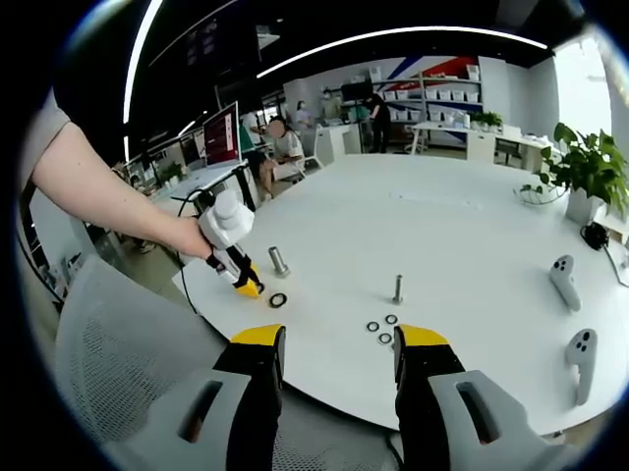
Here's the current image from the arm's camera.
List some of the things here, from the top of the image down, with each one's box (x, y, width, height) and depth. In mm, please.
- white storage bin: [426, 88, 11, 12], 3993 mm
- white storage bin: [438, 89, 14, 12], 3773 mm
- white storage bin: [452, 90, 13, 11], 3597 mm
- white storage bin: [466, 91, 13, 12], 3372 mm
- computer monitor: [203, 102, 39, 63], 689 mm
- white desk: [411, 122, 141, 50], 2082 mm
- white desk: [184, 154, 445, 280], 396 mm
- metal bolt: [268, 246, 22, 32], 405 mm
- black rubber ring: [378, 333, 14, 11], 263 mm

